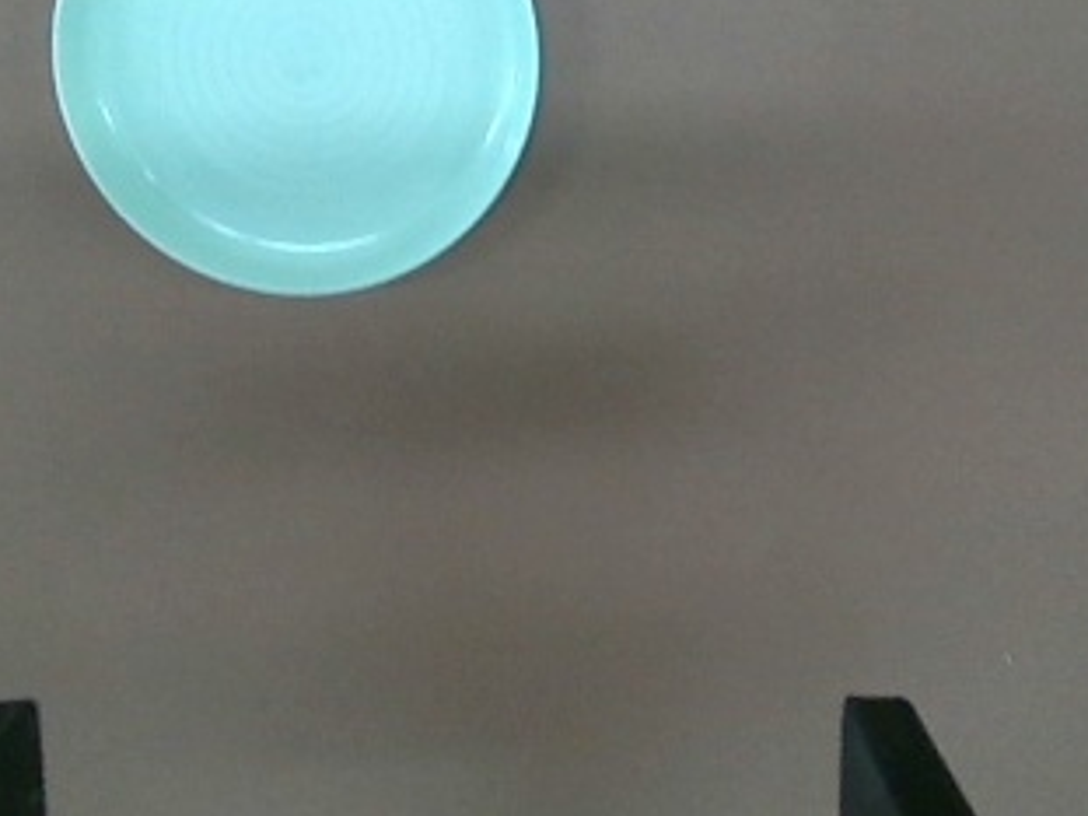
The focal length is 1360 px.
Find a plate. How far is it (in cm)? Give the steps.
Pixel: (295, 43)
Endpoints: (54, 52), (537, 52)
Size in the image = 537 − 54 = 483 px
Physical size ≈ 18.5 cm
Distance = focal length × physical size ÷ size in the image = 1360 × 18.5 ÷ 483 = 52.1 cm
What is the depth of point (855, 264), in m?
0.563
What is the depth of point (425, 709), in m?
0.605
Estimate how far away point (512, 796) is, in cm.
61.8
